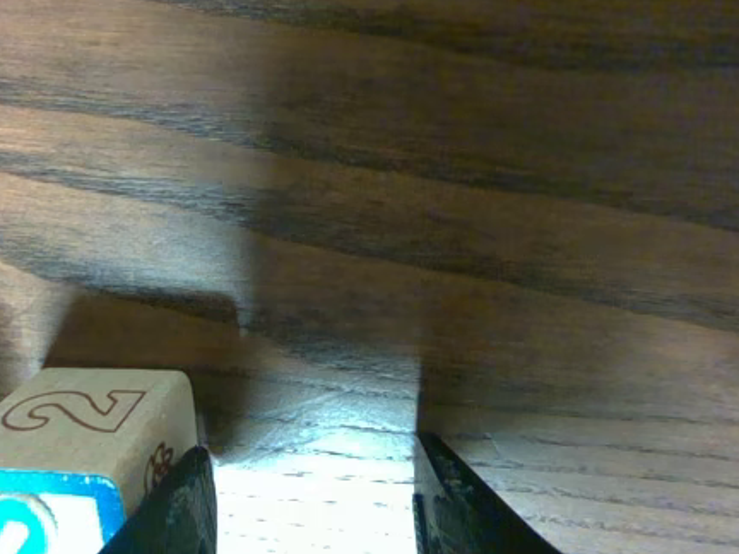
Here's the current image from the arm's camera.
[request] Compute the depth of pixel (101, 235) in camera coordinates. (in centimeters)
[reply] 8.8
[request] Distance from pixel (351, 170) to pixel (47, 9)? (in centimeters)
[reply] 5.2
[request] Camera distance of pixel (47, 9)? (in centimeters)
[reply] 7.8
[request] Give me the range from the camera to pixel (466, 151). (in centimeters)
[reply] 8.4
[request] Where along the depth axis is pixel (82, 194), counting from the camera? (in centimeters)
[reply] 8.6
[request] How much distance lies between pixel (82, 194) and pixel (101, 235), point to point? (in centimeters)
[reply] 0.7
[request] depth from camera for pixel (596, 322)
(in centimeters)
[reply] 9.2
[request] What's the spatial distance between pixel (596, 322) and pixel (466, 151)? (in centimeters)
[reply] 3.4
